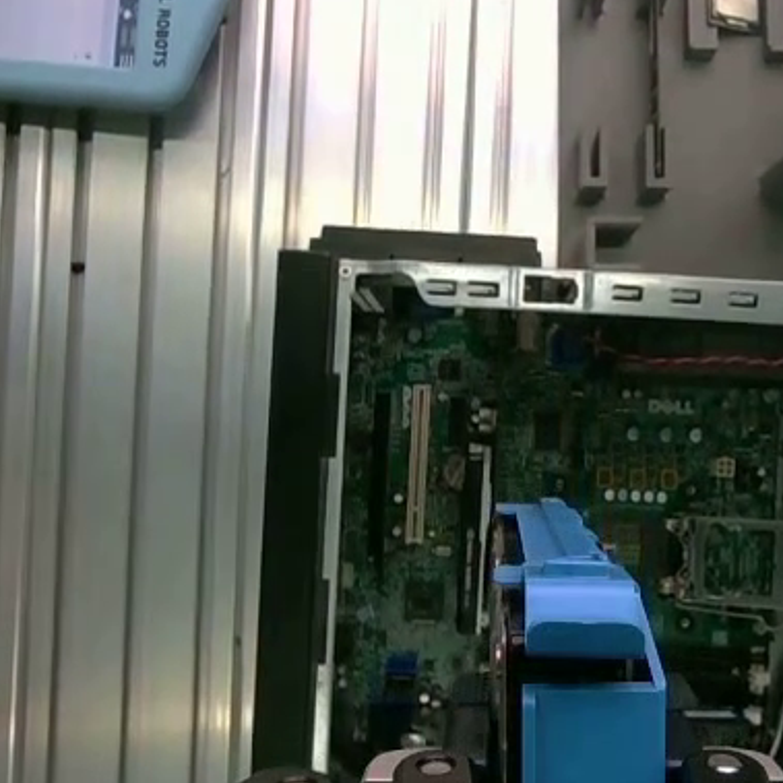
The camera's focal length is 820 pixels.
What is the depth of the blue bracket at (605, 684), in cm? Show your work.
True size ≈ 2.1 cm
Edge pixels: (522, 693), (664, 679)
Apparent size = sqrt((664 - 522)^2 + (693 - 679)^2) = 143 px
Depth = focal length * true size / apparent size = 820 * 2.1 / 143 = 12.0 cm
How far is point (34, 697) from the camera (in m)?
0.46
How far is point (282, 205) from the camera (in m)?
0.47
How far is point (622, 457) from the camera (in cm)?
46.0
